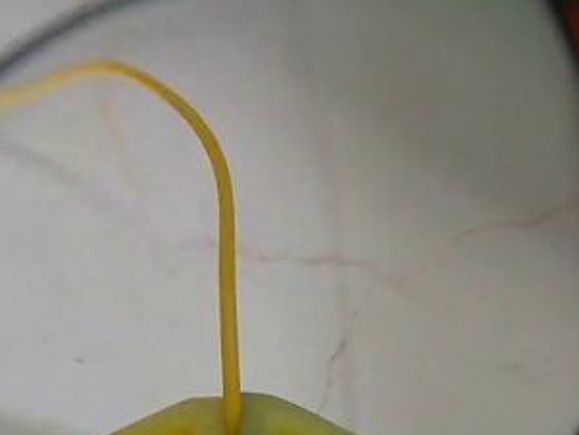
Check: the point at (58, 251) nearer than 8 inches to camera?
Yes
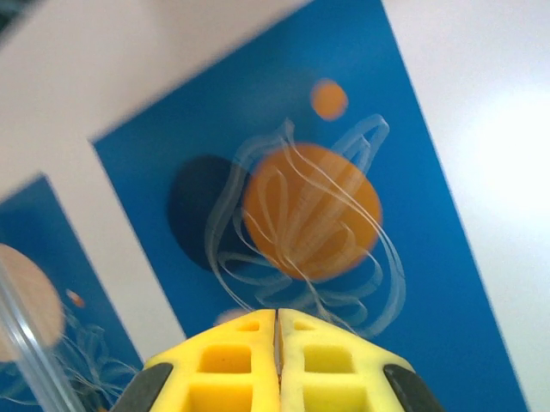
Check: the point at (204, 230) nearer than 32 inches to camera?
Yes
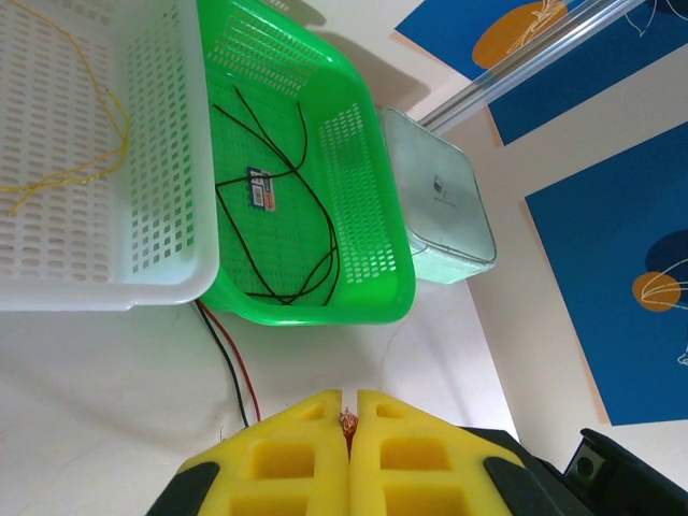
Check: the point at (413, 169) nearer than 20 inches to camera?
No
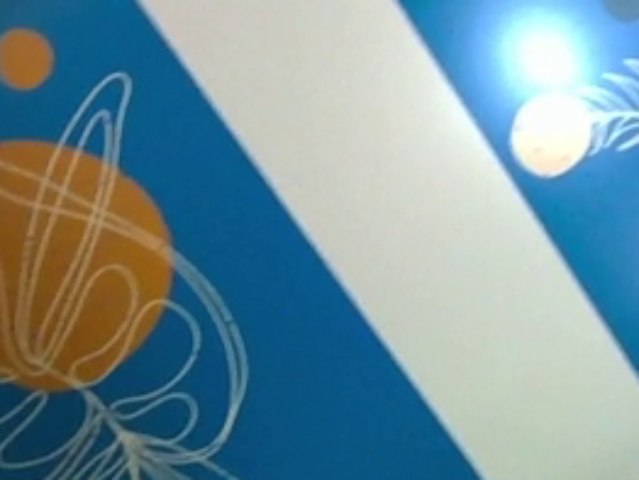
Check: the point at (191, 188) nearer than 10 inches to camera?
No
